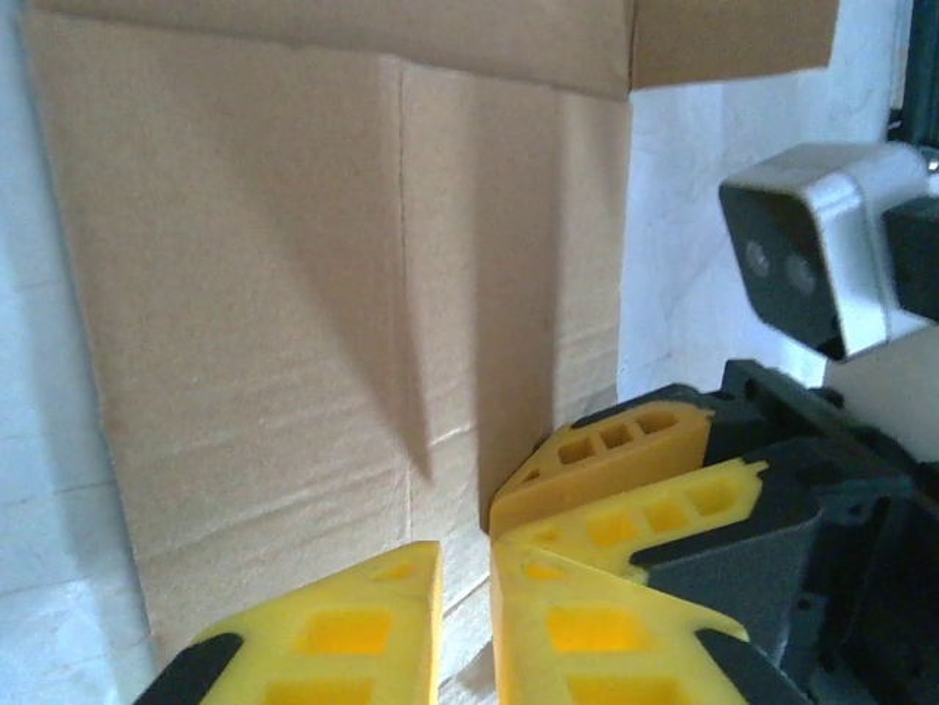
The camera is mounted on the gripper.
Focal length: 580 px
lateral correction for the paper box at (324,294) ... Left: 27 mm.
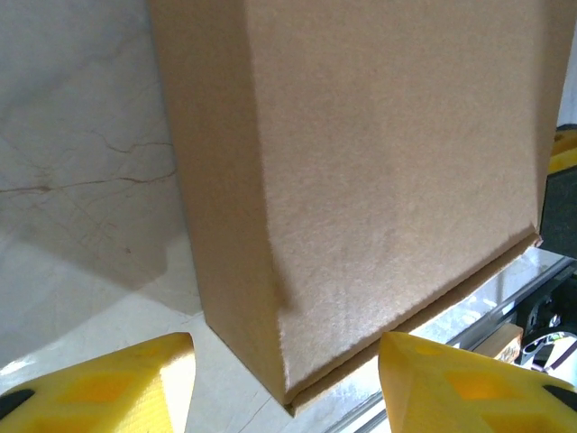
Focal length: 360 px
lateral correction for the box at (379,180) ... Right: 24 mm.
